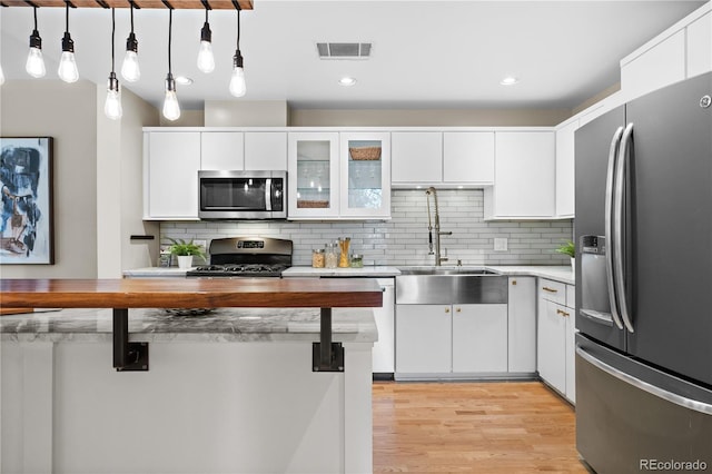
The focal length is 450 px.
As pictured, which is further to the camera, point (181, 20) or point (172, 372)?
point (181, 20)

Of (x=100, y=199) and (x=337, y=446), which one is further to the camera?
(x=100, y=199)

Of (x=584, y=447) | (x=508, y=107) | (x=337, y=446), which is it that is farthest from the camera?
(x=508, y=107)

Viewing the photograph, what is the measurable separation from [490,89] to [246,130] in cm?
211

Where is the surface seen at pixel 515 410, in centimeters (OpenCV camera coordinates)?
(110, 119, 308)

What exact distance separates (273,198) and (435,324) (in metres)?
1.74

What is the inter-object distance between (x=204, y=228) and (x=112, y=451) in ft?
9.53

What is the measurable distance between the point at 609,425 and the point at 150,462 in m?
1.91

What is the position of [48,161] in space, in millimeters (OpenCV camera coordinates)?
(-2521, -615, 3658)

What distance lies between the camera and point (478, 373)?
12.1ft

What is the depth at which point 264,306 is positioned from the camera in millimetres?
1238

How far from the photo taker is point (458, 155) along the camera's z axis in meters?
3.95

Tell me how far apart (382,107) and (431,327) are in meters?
2.06

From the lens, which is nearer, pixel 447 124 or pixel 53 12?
pixel 53 12

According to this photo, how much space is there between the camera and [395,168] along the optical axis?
3.94 metres

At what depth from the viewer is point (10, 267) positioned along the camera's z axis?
12.1 feet

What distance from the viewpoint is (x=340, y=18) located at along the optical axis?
2.52 metres

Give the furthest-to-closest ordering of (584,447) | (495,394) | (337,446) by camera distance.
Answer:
(495,394), (584,447), (337,446)

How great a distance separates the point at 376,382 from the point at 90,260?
258 cm

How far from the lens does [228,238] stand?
4219mm

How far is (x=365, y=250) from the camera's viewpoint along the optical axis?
429 centimetres

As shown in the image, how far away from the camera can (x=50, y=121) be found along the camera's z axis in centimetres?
371

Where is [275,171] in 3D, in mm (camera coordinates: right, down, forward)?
(-697, -562, 3855)
